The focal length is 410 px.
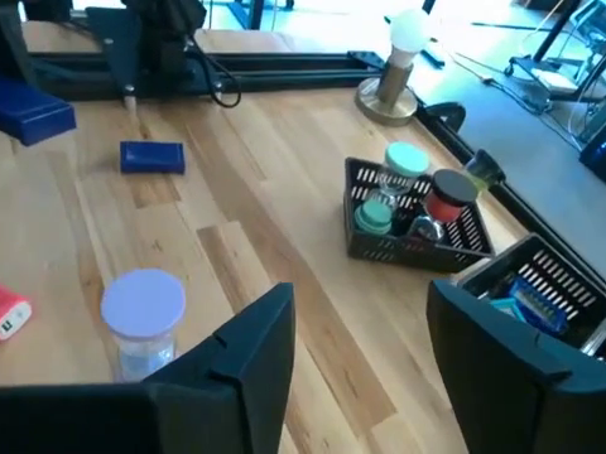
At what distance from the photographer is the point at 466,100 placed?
272.0 cm

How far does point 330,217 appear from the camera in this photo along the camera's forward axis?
0.46m

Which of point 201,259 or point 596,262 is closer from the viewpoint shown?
point 201,259

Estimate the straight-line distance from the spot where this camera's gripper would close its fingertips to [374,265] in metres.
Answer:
0.33

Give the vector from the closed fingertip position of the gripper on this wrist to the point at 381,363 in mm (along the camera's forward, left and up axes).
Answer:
(246, -52, -102)

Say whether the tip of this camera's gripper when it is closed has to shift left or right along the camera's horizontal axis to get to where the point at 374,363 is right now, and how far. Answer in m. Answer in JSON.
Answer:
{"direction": "right", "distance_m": 0.045}

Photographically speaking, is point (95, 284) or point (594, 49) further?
point (594, 49)

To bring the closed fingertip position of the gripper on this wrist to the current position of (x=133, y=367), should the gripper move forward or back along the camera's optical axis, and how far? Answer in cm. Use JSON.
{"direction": "forward", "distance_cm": 16.8}

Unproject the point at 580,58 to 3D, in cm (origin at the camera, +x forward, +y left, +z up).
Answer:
(331.3, -238.2, 145.0)

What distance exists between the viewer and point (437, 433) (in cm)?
32.3

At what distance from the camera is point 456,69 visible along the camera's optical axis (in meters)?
3.03

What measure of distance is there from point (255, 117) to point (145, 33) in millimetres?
160

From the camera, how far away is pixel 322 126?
0.57m

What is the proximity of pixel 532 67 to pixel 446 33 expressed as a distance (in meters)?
0.76

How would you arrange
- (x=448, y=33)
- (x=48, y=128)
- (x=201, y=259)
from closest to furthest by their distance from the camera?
(x=48, y=128) < (x=201, y=259) < (x=448, y=33)

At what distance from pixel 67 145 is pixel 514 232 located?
537mm

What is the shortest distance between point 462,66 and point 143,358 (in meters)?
3.44

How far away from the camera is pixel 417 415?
13.00 inches

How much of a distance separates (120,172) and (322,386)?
0.960 feet

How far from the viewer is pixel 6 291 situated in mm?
295

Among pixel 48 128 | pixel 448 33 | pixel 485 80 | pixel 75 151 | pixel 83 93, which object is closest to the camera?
pixel 48 128

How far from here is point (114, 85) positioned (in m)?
0.49

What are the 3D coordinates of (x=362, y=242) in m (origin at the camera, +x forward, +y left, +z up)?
(0.405, -0.061, -0.016)

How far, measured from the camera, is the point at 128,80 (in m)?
0.50

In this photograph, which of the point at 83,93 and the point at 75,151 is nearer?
the point at 75,151

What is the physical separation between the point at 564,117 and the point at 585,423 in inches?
140.20

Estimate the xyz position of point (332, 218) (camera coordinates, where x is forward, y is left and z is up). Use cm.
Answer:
(45.9, -3.4, 0.9)
